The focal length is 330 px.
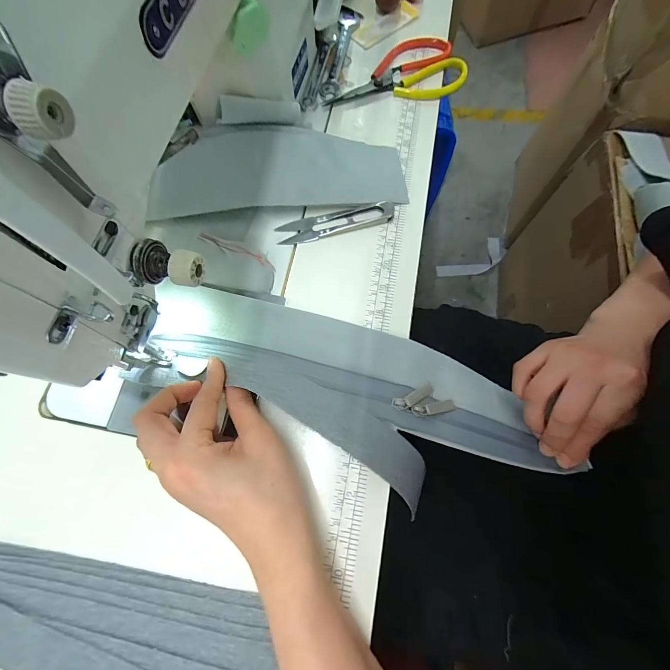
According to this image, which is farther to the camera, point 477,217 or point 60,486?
point 477,217

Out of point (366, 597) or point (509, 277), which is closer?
point (366, 597)

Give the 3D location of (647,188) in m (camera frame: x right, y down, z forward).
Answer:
(0.530, -0.248, 0.554)

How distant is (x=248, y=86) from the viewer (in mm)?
306

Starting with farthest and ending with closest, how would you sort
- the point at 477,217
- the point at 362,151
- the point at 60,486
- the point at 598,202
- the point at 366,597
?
the point at 477,217 → the point at 598,202 → the point at 362,151 → the point at 60,486 → the point at 366,597

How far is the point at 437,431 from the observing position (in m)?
0.267

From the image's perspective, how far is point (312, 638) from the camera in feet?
0.596

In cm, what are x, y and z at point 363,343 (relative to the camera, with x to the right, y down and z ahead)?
(2.4, 0.8, 28.8)

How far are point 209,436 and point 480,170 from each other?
128.0 centimetres

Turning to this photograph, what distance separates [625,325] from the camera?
0.290 meters

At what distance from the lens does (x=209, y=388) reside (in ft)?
0.788

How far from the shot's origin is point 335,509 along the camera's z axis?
0.817 ft

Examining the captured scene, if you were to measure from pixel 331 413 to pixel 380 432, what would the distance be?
0.043m

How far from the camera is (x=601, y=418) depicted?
9.56 inches

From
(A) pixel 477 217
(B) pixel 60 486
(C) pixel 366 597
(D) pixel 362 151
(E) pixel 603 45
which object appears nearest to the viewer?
(C) pixel 366 597

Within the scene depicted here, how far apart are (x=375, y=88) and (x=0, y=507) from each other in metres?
0.539

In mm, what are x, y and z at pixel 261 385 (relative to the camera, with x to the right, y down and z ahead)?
(-56, 39, 249)

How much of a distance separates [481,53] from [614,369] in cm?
143.4

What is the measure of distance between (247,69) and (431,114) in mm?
211

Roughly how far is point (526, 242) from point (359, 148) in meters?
0.760

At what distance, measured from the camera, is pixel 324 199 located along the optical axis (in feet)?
1.066

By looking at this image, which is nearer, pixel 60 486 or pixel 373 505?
pixel 373 505

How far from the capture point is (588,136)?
2.253 feet
